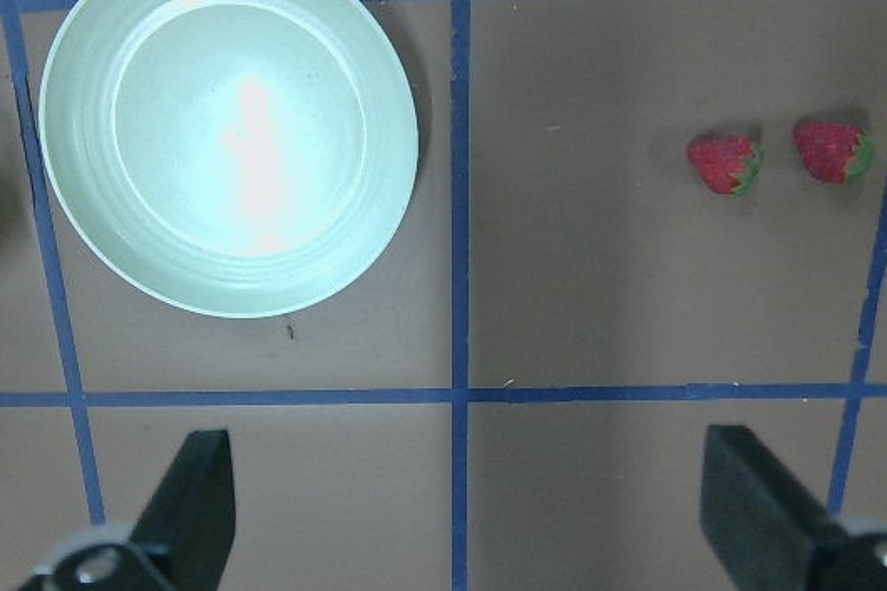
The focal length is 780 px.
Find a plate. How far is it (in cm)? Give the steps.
Position in the image: (231, 136)
Opposite edges: (39, 128), (415, 128)
Span in pixels = 415 - 39 = 376 px
Physical span ≈ 19.5 cm
Distance = focal length · physical span / span in pixels = 780 · 19.5 / 376 = 40.5 cm
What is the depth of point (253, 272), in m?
0.442
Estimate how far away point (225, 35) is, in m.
0.406
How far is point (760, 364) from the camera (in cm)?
46.8
